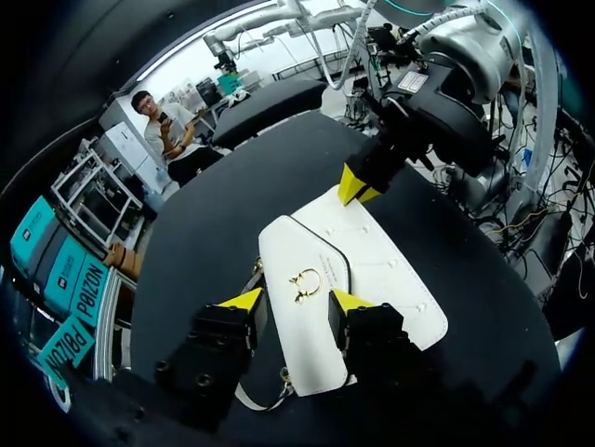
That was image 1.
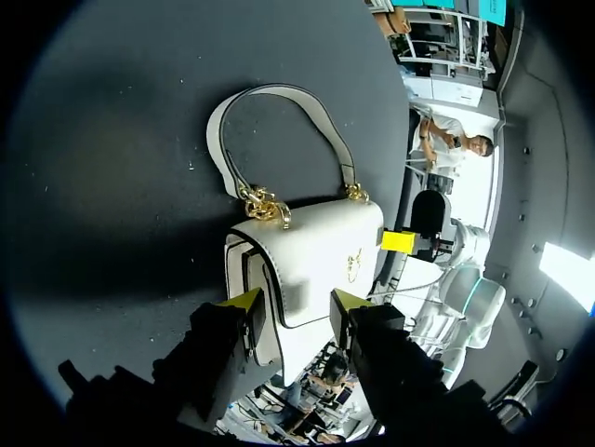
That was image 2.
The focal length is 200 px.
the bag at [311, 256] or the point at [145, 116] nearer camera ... The point at [145, 116]
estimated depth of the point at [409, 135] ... 127.5 cm
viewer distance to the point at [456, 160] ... 124.2 cm
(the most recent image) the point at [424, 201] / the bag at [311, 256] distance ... 25.6 cm
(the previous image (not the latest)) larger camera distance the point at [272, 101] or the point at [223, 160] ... The point at [272, 101]
